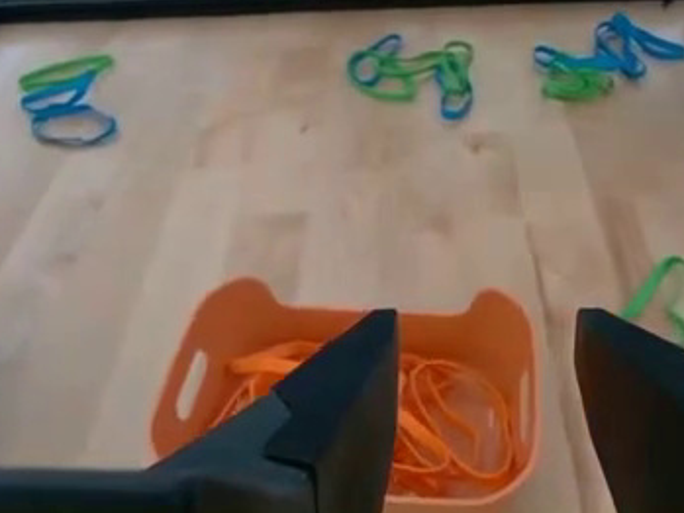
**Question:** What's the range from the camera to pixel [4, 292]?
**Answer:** 16.1 in.

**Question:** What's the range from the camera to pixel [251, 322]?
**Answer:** 12.8 in.

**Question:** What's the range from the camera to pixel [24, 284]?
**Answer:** 16.1 in.

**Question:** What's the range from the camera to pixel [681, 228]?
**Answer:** 14.6 in.

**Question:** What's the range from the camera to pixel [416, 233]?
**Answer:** 15.7 in.

